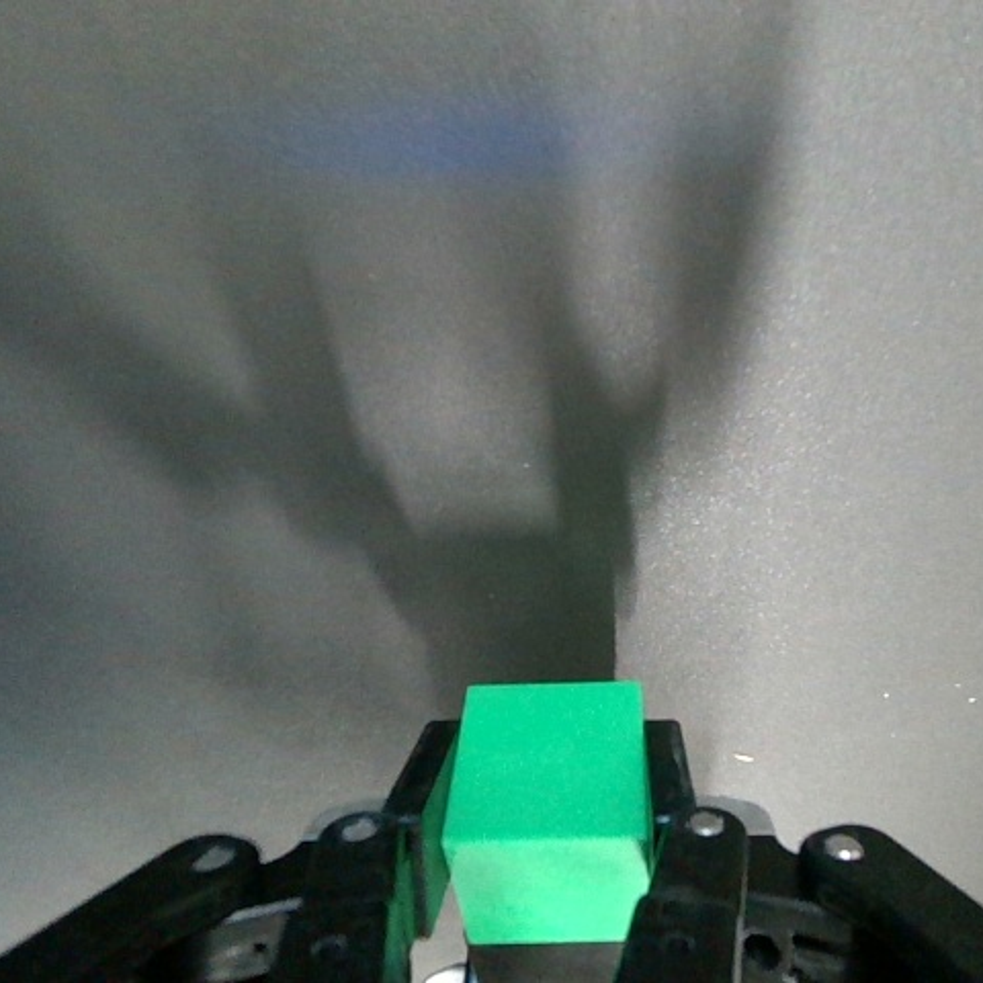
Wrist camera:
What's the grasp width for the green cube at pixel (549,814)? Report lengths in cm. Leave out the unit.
3
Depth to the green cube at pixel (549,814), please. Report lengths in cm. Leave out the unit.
13
